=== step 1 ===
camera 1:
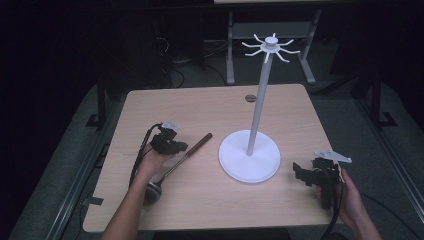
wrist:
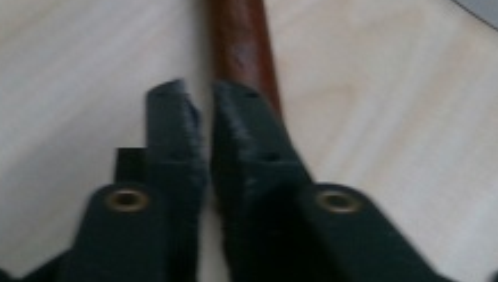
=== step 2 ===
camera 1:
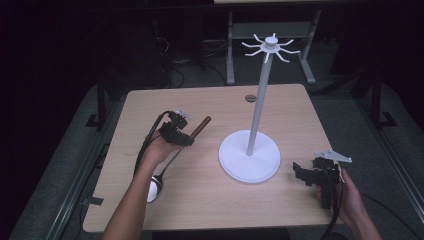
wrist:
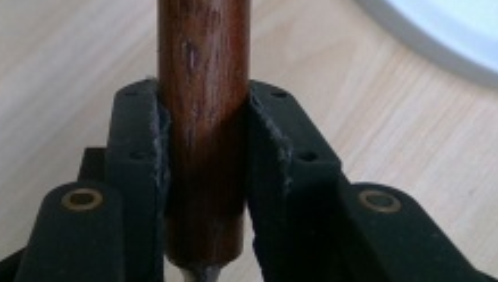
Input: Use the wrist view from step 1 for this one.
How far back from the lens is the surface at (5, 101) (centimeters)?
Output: About 13.0 centimeters.
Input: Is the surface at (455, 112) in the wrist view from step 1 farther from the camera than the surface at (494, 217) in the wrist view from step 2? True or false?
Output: False.
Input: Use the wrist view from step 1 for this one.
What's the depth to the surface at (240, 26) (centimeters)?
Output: About 13.0 centimeters.
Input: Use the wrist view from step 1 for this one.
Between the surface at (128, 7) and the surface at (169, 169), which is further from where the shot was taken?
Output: The surface at (128, 7).
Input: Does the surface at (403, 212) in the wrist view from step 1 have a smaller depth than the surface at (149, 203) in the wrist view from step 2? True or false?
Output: False.
